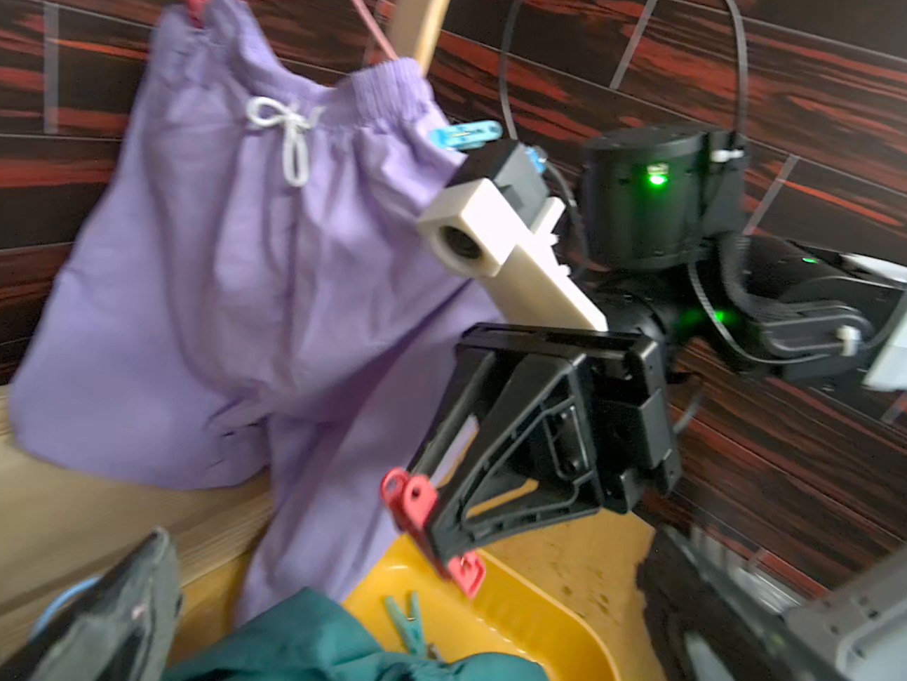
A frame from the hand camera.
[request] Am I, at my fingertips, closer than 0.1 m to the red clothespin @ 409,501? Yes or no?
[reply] Yes
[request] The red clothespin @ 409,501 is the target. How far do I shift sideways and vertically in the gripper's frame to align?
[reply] 0.003 m right; 0.050 m down
